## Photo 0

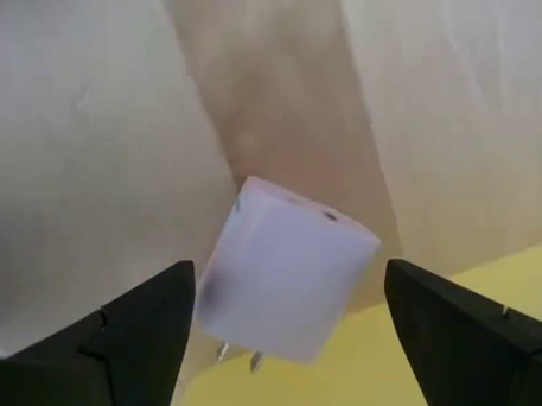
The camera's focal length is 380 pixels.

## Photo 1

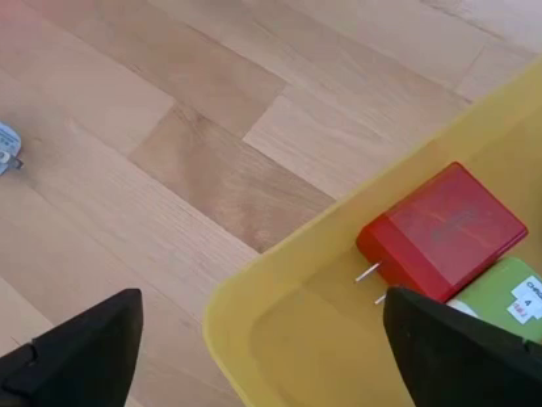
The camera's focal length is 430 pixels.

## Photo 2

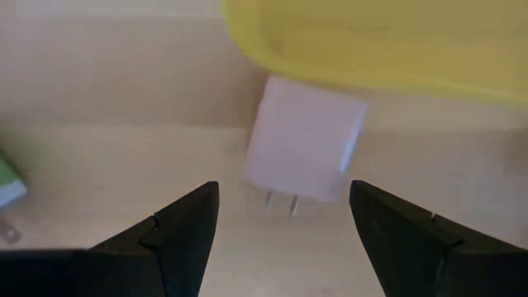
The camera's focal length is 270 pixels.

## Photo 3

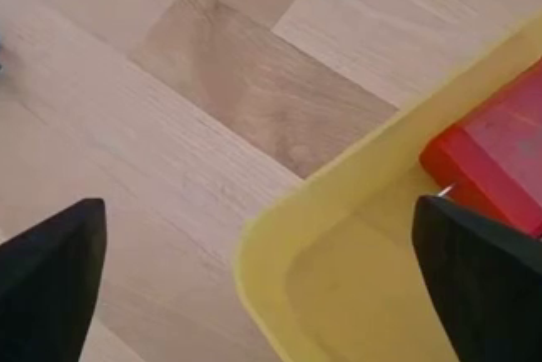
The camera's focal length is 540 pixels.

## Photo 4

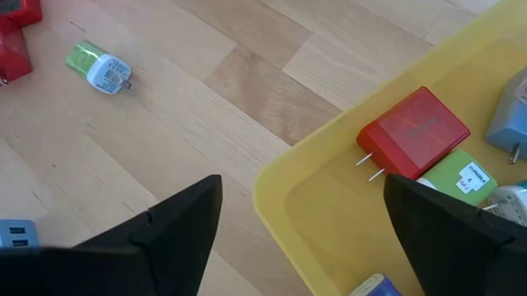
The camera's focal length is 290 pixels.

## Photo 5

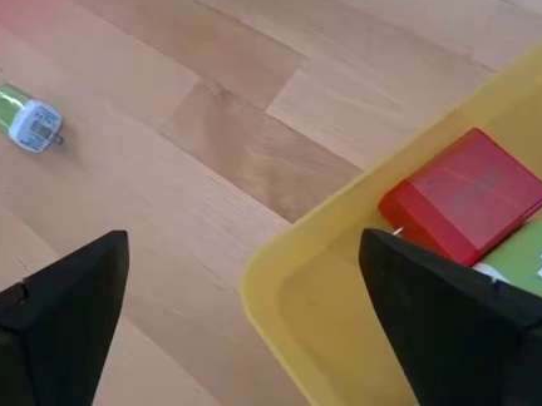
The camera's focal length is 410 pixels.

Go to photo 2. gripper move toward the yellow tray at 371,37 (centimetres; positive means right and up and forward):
+3.7, +6.1, +3.3
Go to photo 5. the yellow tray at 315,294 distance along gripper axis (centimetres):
7.6
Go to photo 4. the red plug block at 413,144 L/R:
right
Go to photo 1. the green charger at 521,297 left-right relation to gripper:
right
